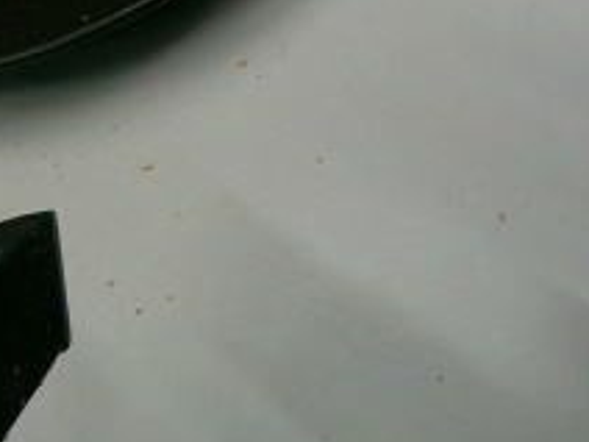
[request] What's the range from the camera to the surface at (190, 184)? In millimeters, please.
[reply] 150 millimeters
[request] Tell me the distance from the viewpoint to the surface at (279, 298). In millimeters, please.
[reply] 130 millimeters
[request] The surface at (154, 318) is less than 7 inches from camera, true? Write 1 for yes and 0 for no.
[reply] 1
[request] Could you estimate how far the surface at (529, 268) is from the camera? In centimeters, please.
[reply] 12.0 centimeters
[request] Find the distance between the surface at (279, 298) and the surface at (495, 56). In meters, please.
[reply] 0.081 meters
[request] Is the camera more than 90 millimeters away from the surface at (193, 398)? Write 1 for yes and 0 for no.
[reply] 1
